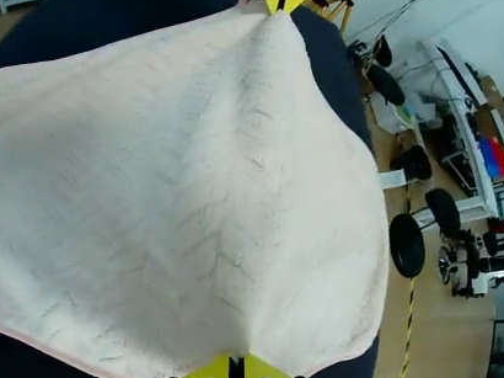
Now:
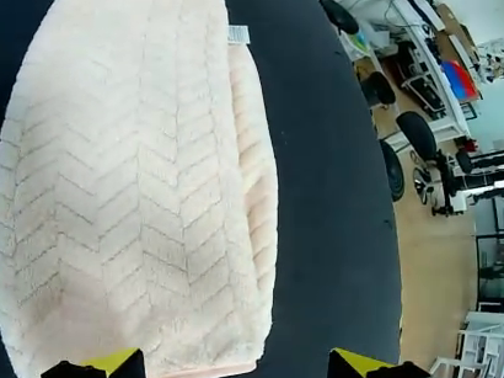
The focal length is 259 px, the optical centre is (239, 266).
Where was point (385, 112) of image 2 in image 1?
[420, 187]
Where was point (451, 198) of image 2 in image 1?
[473, 280]
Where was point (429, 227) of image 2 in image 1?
[447, 308]
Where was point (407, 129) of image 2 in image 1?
[434, 207]
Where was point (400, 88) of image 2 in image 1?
[439, 163]
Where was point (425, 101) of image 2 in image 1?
[463, 178]
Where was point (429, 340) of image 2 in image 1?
out of view
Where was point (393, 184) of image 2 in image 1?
[414, 261]
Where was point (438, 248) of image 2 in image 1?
[452, 329]
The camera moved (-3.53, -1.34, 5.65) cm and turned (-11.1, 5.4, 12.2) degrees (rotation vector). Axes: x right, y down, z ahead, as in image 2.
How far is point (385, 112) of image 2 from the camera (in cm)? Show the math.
Same point in image 1: (420, 187)
Lens distortion: too large to triangulate
Depth by eye ≈ 161.7 cm
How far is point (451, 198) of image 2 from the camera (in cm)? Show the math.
Same point in image 1: (473, 280)
Lens distortion: too large to triangulate
Depth by eye ≈ 179.3 cm
